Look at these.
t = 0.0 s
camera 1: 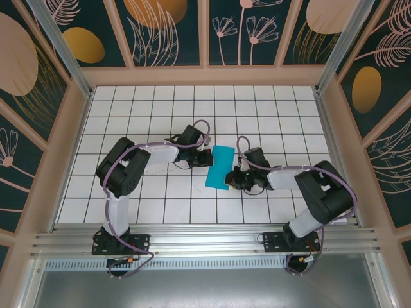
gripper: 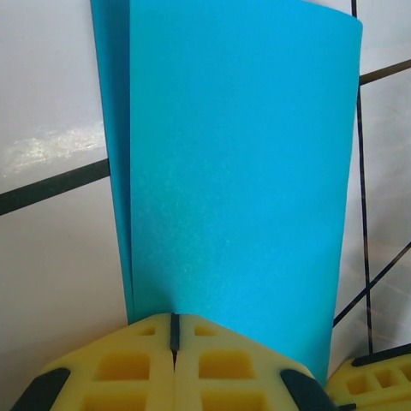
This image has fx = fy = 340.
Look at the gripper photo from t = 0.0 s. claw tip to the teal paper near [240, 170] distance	5 centimetres
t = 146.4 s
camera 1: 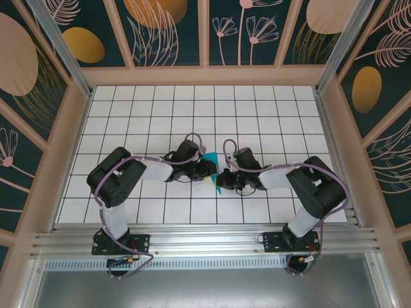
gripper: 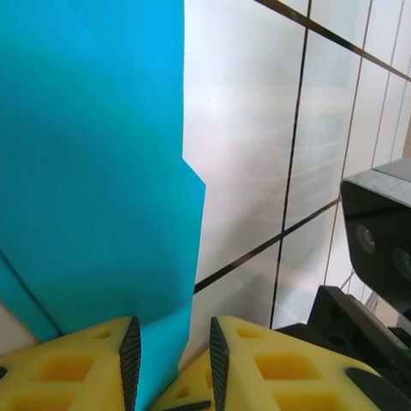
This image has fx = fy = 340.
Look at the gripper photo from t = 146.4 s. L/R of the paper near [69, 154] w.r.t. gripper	left
